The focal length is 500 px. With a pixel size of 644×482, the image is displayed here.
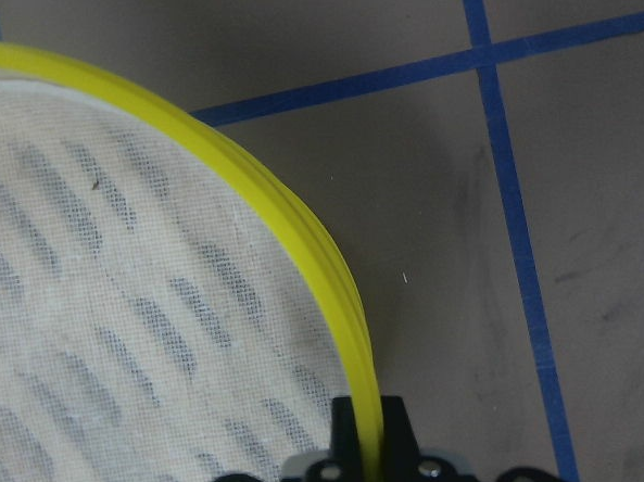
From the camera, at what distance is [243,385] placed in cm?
16.1

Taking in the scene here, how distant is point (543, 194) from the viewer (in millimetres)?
251

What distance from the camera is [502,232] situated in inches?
9.92

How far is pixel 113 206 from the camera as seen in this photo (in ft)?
0.509

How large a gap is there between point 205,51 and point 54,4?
3.12 inches

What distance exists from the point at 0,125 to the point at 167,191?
5.1cm

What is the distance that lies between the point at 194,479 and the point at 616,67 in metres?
0.264

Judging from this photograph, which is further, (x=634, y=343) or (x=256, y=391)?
(x=634, y=343)

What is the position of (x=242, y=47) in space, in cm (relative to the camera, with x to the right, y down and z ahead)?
(-4.0, -9.7, 25.1)

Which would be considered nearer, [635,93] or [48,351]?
[48,351]

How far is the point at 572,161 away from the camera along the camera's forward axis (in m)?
0.250

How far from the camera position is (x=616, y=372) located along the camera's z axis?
0.831ft

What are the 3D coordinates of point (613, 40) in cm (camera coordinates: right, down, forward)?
(14.6, -10.1, 24.7)

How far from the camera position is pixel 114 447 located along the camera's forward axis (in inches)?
6.46

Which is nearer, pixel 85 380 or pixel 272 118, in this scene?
pixel 85 380

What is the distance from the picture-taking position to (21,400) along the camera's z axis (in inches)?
6.42

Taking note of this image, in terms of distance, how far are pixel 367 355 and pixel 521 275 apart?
17.2cm

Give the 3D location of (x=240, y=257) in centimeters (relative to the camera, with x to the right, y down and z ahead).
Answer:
(-2.5, 0.5, 15.4)

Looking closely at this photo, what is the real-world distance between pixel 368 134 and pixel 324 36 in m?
0.053

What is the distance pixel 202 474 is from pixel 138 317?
2.12 inches

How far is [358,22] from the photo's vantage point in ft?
0.819
